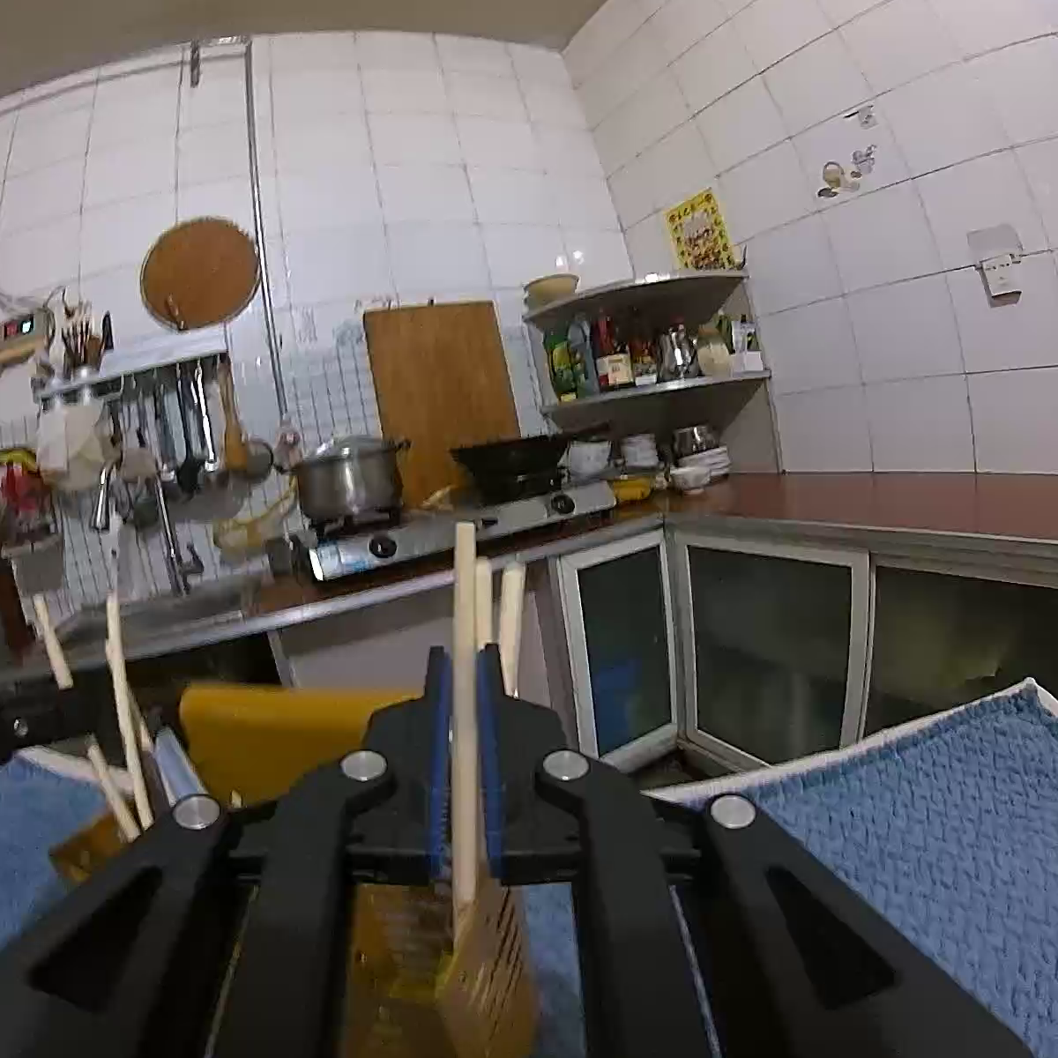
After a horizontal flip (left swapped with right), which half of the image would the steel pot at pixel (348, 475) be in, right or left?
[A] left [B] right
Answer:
B
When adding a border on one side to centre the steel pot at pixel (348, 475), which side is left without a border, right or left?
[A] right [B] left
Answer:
A
